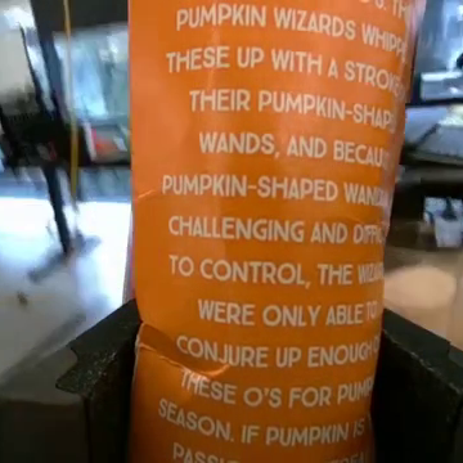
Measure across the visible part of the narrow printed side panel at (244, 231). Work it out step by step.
True size ≈ 4.6 cm
Opposite edges: (134, 231), (387, 231)
Apparent size = 387 − 134 = 253 px
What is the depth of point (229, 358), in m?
0.067
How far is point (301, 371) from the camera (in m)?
0.067
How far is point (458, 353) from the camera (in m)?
0.071
